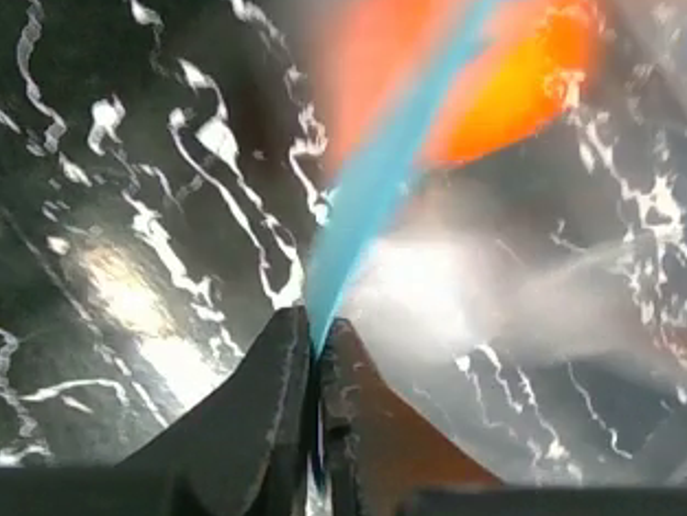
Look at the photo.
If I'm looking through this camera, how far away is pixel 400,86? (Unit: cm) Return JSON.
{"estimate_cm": 39.9}
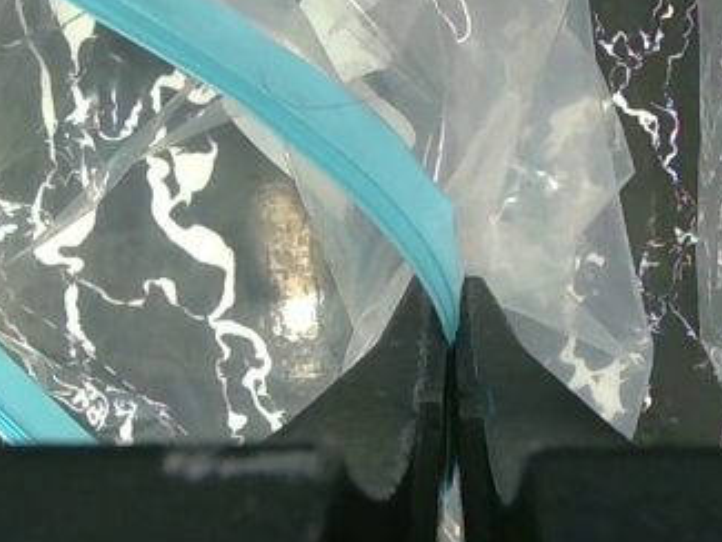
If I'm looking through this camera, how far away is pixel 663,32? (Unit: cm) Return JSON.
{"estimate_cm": 29.9}
